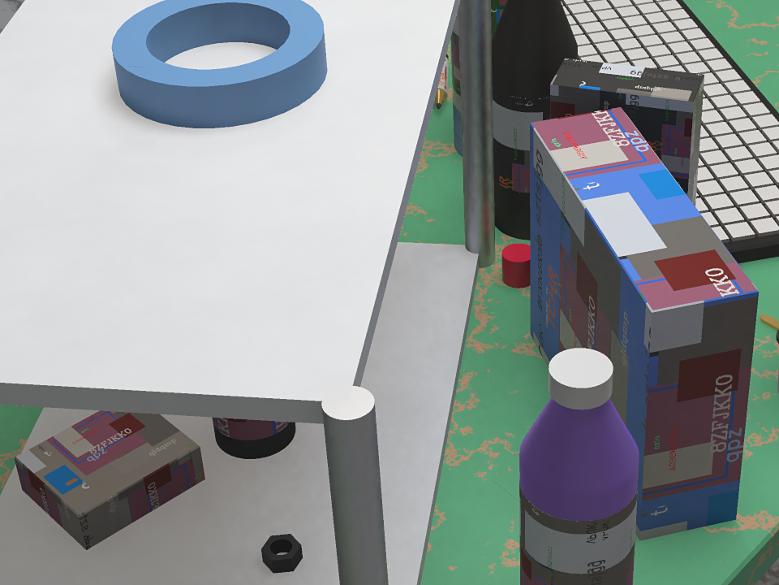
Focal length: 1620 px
From this vantage point, how far off is the cap at x=516, y=265?
Answer:
It's about 110 centimeters away.
Estimate how far the point at x=268, y=348 lies from the bottle at x=578, y=480 in the physical scene.
Answer:
The distance is about 18 centimeters.
From the cap at x=516, y=265, how far is the box at x=109, y=472?
Answer:
33 centimeters or so.
